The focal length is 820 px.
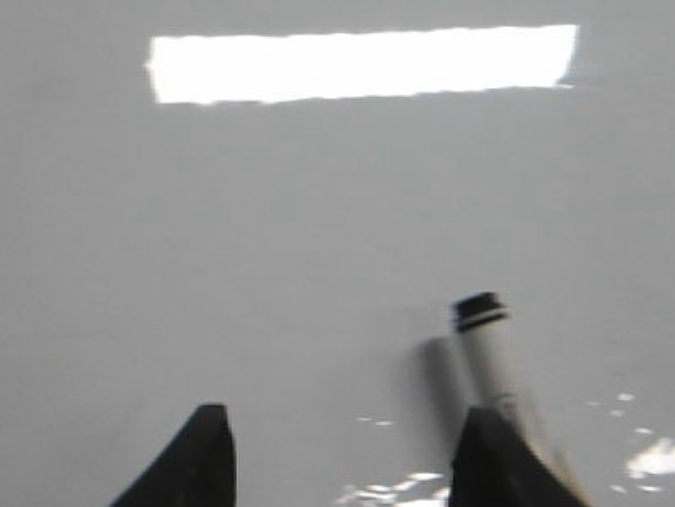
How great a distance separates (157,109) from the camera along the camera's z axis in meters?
0.25

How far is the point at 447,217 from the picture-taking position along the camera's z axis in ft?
0.86

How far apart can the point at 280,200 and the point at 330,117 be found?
0.03 m

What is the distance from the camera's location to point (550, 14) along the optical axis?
29.3 cm

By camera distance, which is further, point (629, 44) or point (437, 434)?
point (629, 44)

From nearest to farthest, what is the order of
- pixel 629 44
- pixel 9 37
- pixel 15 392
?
pixel 15 392
pixel 9 37
pixel 629 44

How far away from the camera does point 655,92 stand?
29.6cm

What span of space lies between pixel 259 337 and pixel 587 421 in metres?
0.11

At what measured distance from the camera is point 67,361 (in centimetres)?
22.6

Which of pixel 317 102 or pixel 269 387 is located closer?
pixel 269 387

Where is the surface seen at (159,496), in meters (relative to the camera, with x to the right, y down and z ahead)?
(-0.018, 0.025, 0.086)

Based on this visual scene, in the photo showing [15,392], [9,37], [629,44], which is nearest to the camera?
[15,392]

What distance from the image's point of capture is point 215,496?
9.5cm

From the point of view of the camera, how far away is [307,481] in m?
0.23

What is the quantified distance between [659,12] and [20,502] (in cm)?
26.9

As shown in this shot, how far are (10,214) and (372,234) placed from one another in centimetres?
10.5

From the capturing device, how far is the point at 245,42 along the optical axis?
261 millimetres

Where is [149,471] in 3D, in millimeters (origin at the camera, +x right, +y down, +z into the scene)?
(-20, 23, 90)

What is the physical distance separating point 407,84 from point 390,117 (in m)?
0.01

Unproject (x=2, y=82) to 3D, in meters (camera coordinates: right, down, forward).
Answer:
(-0.097, -0.049, 0.239)

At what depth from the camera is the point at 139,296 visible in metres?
0.23

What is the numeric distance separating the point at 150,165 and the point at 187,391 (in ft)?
0.22
